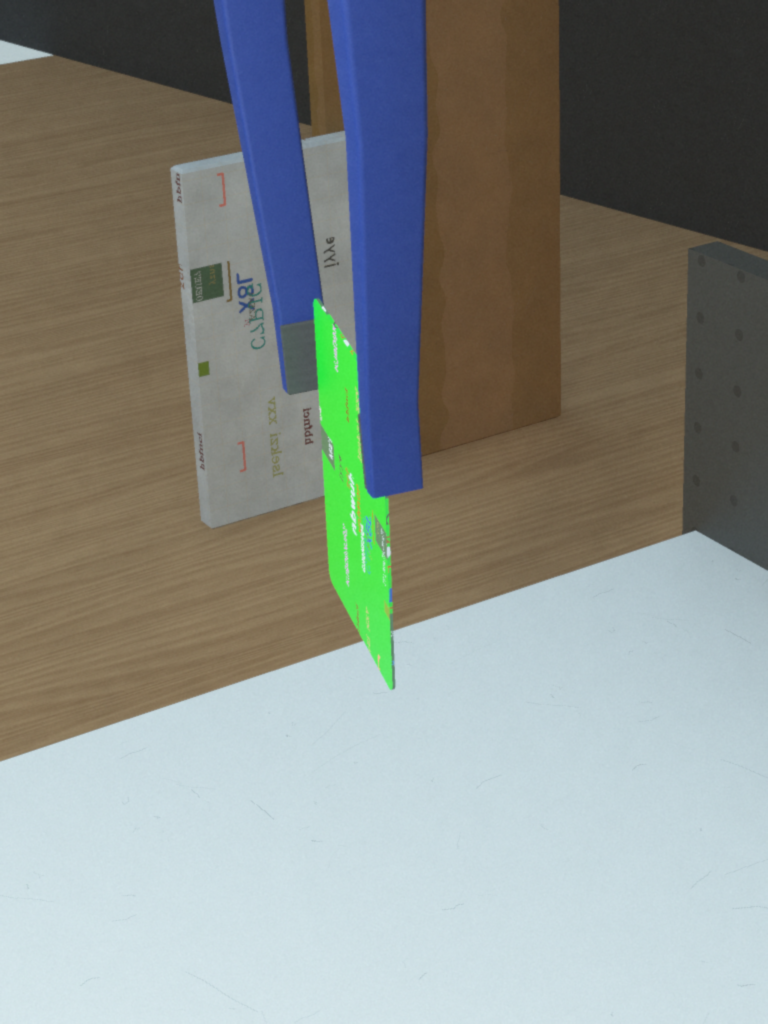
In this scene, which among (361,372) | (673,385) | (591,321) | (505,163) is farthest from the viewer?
(591,321)

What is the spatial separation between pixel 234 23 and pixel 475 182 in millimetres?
2358

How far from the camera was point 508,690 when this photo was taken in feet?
3.444

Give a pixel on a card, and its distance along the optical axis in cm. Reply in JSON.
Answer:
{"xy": [351, 502], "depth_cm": 53.3}

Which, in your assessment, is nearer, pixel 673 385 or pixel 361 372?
pixel 361 372

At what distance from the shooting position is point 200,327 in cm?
267.4

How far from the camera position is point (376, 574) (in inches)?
20.58

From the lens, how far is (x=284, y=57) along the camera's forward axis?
0.533 m

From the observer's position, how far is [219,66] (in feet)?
15.568

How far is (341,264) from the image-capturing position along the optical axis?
2.752 metres

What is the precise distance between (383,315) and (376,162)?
3.8 cm

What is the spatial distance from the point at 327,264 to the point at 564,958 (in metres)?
1.953

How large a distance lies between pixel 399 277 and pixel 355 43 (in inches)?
2.16

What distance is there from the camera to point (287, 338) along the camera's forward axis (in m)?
0.545

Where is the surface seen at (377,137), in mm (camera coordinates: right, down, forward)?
(-1, -76, 433)

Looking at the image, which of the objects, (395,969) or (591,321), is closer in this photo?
(395,969)

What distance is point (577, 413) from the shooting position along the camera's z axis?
309.5 cm

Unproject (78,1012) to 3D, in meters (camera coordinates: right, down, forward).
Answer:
(-0.120, 0.197, 0.839)
